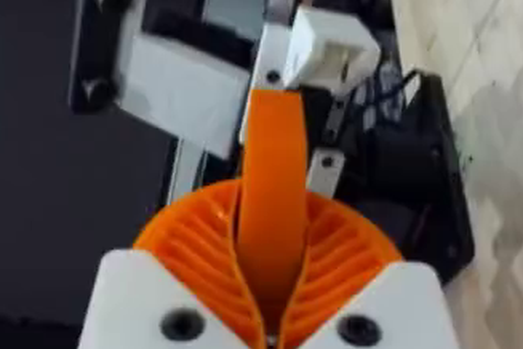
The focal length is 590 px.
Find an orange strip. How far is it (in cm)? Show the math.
Pixel: (275, 173)
Edges: (239, 211), (306, 211)
Size in pixels = 306 − 239 = 67 px
Real size ≈ 2.0 cm
Depth = focal length × real size ÷ size in pixels = 590 × 2.0 ÷ 67 = 17.6 cm
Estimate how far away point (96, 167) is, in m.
2.430
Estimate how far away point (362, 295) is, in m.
0.151
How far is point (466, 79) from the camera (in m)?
0.506
